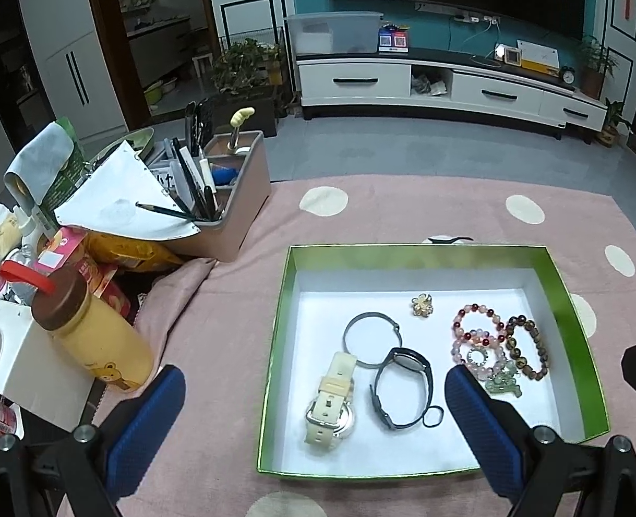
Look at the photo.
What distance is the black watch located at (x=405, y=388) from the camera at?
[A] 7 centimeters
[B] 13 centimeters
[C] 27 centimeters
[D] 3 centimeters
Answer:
[C]
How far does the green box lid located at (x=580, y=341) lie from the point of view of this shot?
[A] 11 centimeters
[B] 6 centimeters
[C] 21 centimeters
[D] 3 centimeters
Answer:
[C]
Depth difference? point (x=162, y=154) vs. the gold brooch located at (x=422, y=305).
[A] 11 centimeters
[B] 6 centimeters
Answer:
[A]
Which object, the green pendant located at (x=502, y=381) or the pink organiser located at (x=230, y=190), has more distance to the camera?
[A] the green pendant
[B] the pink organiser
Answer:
[B]
